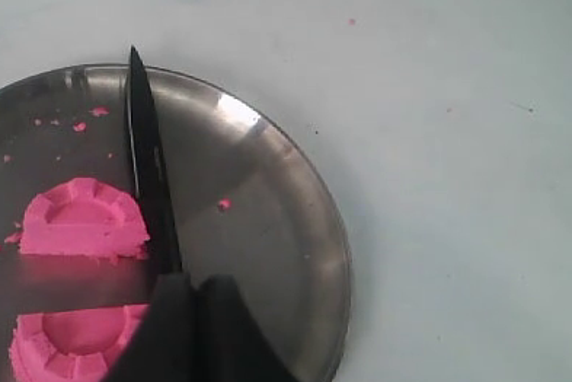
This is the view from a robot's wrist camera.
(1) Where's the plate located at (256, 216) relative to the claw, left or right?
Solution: Right
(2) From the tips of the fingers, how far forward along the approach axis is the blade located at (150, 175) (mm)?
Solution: 311 mm
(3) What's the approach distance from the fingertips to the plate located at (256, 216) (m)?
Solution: 0.30 m
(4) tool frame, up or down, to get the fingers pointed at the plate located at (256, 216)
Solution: Down
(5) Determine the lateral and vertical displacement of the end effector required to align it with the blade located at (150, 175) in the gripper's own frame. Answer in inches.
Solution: 1 in to the left and 4 in down
